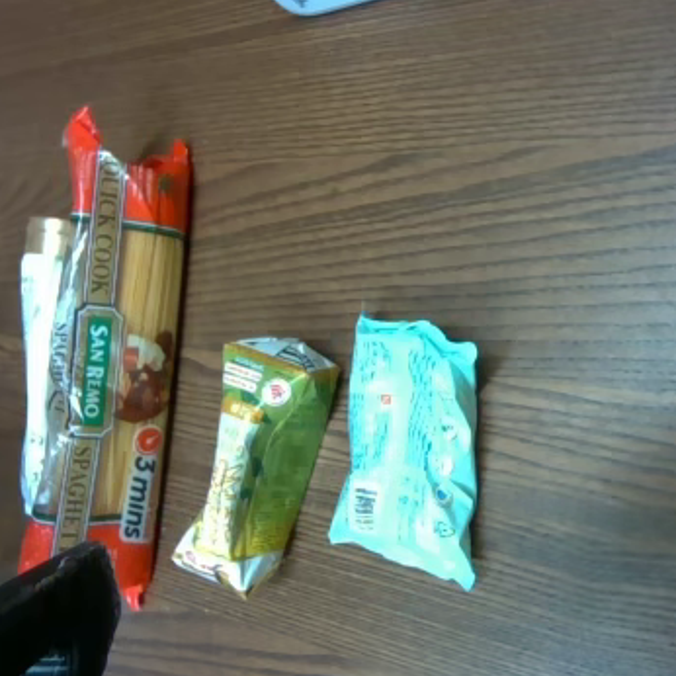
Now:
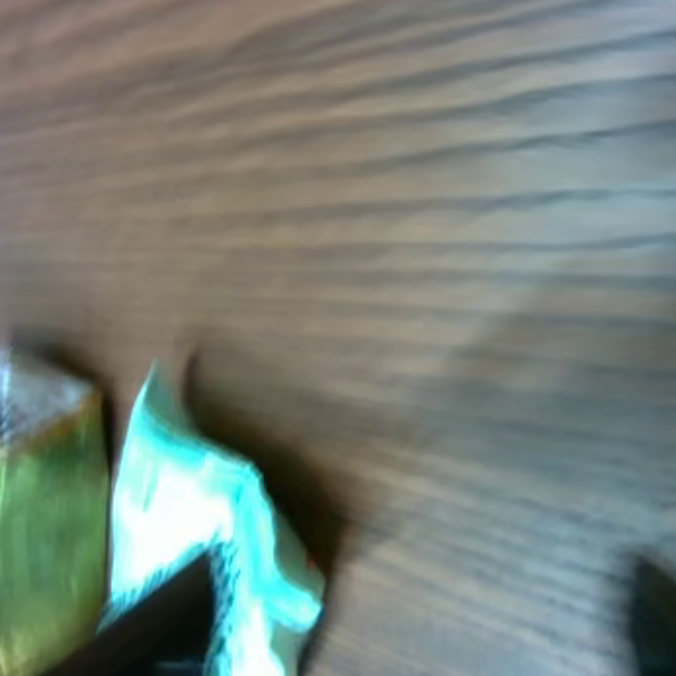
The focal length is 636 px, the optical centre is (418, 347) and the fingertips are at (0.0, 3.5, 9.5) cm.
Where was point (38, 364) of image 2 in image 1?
[310, 347]
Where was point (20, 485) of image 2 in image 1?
[308, 396]
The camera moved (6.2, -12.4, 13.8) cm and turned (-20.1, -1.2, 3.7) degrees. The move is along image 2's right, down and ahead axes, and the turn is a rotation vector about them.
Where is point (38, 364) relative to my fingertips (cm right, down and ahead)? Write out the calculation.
Same point in image 1: (310, 347)
Lens distortion: small
Corrected for the turn = (310, 347) rotated by (20.1, 1.2, -3.7) degrees = (310, 122)
Shift in x = 310 − 38 = 272 px
Pixels from centre = 310 − 418 = -108 px
Depth = (focal length × move right − pixels from centre × move ahead) / shift = (636 × 6.2 − (-108) × 13.8) / 272 = (3943.2 − (-1490.4)) / 272 = 5433.6 / 272 = 20.0 cm
Right of the camera ≈ -12.1 cm
Down from the camera ≈ 0.5 cm
From the fingertips = (right, down, depth) − fingertips = (-12.1, 0.5, 20.0) − (0.0, 3.5, 9.5) = (-12.1, -3.0, 10.5) cm
Between the fingers? no
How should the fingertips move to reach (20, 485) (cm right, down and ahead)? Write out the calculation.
Same point in image 1: (308, 396)
Lens distortion: small
Corrected for the turn = (308, 396) rotated by (20.1, 1.2, -3.7) degrees = (314, 176)
Shift in y = 176 − 485 = -309 px
Pixels from centre = 176 − 347 = -171 px
Depth = (focal length × move down − pixels from centre × move ahead) / shift = (636 × (-12.4) − (-171) × 13.8) / (-309) = (-7886.4 − (-2359.8)) / (-309) = -5526.6 / (-309) = 17.9 cm
Right of the camera = (x − centre x) × depth / focal length = (20 − 418) × 17.9 / 636 = -11.2 cm
Down from the camera = (y − centre y) × depth / focal length = (485 − 347) × 17.9 / 636 = 3.9 cm
From the fingertips = (right, down, depth) − fingertips = (-11.2, 3.9, 17.9) − (0.0, 3.5, 9.5) = (-11.2, 0.4, 8.4) cm
Between the fingers? no
